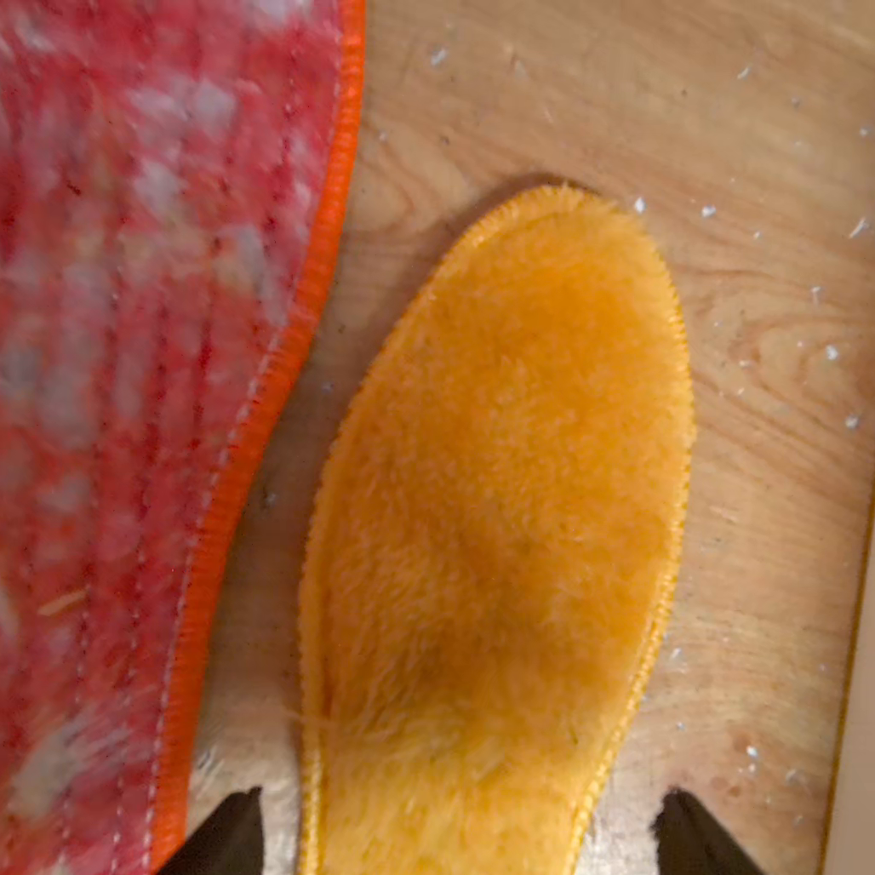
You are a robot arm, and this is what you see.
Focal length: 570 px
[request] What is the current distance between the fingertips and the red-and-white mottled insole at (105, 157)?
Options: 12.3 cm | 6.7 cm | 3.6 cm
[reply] 12.3 cm
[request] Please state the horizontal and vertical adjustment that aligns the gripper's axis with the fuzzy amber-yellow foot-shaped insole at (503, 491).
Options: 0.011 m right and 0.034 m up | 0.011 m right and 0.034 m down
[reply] 0.011 m right and 0.034 m up
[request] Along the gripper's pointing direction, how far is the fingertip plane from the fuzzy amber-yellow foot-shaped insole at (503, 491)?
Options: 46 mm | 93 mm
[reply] 46 mm
